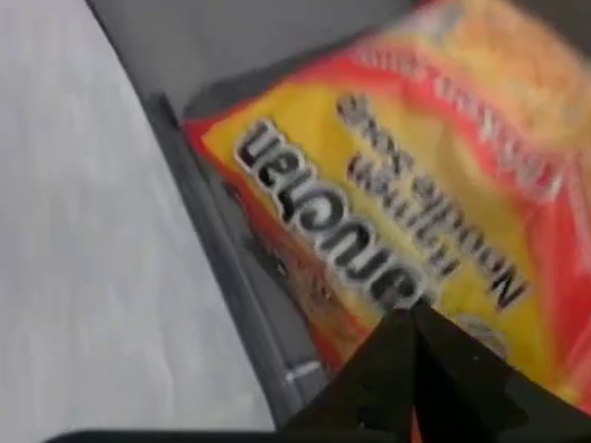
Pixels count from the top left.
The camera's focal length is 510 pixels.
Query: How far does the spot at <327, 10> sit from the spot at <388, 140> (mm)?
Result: 139
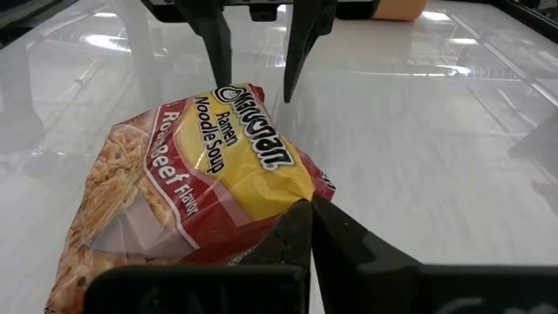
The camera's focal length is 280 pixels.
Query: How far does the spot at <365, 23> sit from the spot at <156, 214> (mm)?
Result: 435
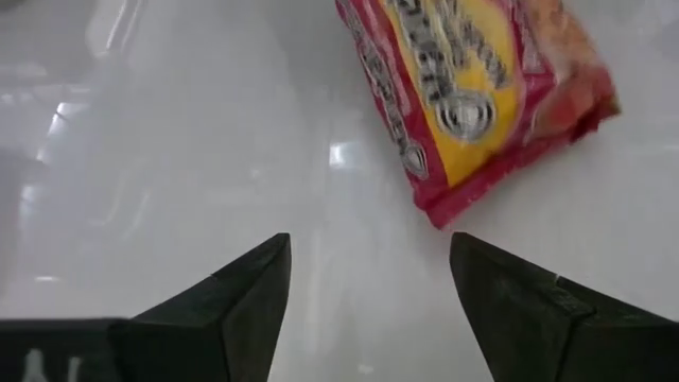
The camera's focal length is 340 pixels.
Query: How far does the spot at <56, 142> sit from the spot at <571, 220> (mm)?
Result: 314
